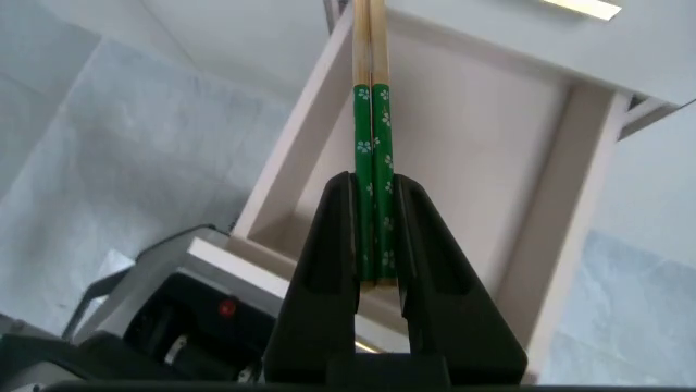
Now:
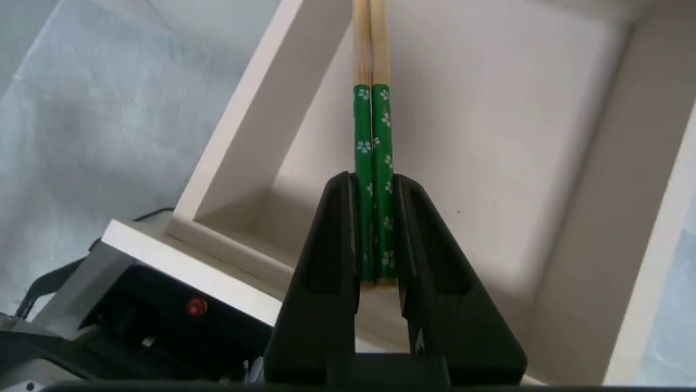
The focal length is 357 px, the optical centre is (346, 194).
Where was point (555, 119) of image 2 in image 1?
[514, 160]
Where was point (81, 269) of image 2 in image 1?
[129, 275]
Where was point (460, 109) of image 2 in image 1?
[441, 151]
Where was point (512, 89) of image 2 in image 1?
[482, 136]
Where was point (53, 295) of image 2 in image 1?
[106, 297]
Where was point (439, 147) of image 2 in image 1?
[425, 181]
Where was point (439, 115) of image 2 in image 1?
[425, 156]
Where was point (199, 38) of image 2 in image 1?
[225, 80]
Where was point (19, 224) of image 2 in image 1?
[61, 238]
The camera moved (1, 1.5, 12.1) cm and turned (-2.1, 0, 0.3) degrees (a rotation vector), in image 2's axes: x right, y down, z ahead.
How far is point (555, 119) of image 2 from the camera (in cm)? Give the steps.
In image 1: (514, 160)
Lens distortion: small
Corrected for the turn = (514, 160) rotated by (2.1, 0, -0.3) degrees = (514, 146)
Parallax in x = 514 − 555 = -41 px
Pixels from centre = 514 − 346 = 168 px
Depth = (focal length × move right − pixels from centre × move ahead) ÷ parallax = (357 × 1 − 168 × 12.1) ÷ (-41) = (357 − 2032.8) ÷ (-41) = -1675.8 ÷ (-41) = 40.9 cm
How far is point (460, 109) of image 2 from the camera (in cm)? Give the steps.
In image 1: (441, 151)
Lens distortion: small
Corrected for the turn = (441, 151) rotated by (2.1, 0, -0.3) degrees = (441, 137)
Parallax in y = 137 − 109 = 28 px
Pixels from centre = 137 − 194 = -57 px
Depth = (focal length × move down − pixels from centre × move ahead) ÷ parallax = (357 × 1.5 − (-57) × 12.1) ÷ 28 = (535.5 − (-689.7)) ÷ 28 = 1225.2 ÷ 28 = 43.8 cm
